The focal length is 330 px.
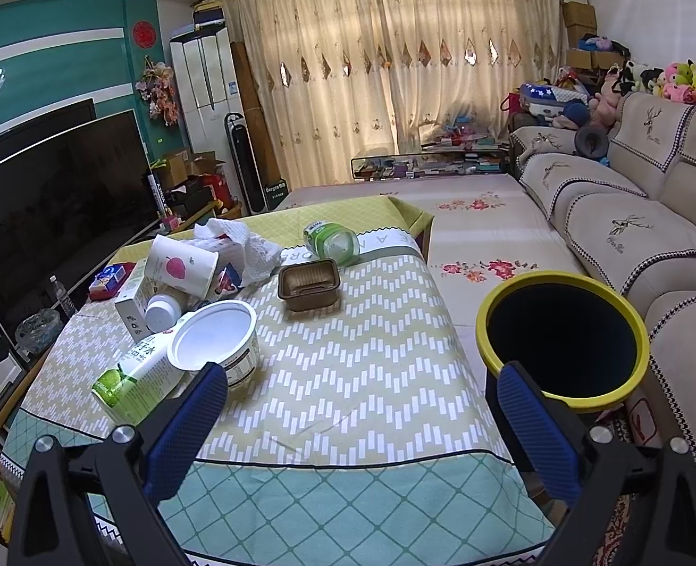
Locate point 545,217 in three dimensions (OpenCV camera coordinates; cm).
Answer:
(109.7, -36.2, 155.5)

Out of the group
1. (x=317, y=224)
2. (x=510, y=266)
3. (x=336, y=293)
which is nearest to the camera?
(x=336, y=293)

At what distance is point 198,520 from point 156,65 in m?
2.903

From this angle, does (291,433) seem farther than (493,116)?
No

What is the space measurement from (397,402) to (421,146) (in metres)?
2.783

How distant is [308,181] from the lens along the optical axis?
9.904ft

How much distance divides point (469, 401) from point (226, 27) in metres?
3.028

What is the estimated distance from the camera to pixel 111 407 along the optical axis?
0.721ft

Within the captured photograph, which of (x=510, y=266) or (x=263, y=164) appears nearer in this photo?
(x=510, y=266)

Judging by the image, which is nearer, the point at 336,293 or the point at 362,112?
the point at 336,293

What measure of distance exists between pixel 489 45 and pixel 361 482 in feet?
9.791

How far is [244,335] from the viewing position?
0.962 ft

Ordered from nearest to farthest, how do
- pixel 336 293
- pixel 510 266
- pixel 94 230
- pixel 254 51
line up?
pixel 336 293, pixel 510 266, pixel 94 230, pixel 254 51

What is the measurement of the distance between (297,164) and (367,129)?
73.0 centimetres

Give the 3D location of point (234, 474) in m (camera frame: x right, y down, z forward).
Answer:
(-0.088, 0.147, 0.210)

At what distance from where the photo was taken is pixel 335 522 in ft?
0.569

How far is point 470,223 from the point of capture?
1625 mm

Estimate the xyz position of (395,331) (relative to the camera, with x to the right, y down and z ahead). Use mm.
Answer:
(47, 48, 320)

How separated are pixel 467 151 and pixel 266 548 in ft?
8.886

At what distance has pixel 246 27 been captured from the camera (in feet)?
7.274

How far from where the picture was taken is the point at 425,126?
2.619 m

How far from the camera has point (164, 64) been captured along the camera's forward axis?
1.887 meters

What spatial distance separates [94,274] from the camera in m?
1.490
